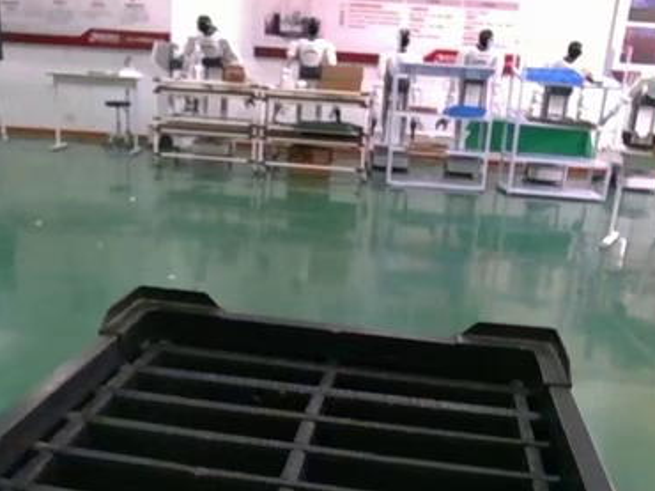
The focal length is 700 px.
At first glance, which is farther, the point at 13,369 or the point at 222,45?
the point at 222,45

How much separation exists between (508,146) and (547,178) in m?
0.602

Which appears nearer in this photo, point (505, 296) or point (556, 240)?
point (505, 296)

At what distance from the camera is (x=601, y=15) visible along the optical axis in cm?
610.4

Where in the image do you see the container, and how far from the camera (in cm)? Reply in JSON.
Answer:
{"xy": [326, 472], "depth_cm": 40.1}

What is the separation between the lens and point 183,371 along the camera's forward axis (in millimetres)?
502

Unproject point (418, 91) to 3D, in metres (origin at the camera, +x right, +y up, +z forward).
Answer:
(0.775, 1.306, 6.067)

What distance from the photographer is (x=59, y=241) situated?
383.2 cm

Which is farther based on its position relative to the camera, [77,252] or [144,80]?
[144,80]

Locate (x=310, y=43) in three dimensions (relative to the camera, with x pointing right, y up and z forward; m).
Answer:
(-0.149, 1.730, 6.124)

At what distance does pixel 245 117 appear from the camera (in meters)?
6.287

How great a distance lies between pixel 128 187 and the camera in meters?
5.331

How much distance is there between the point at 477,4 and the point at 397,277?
3.549 meters

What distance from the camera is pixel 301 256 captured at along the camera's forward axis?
152.30 inches

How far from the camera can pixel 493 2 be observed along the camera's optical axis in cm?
618.7

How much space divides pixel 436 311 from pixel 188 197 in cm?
255.5

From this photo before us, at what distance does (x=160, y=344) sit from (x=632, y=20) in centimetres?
640.6

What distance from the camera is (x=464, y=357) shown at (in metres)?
0.513
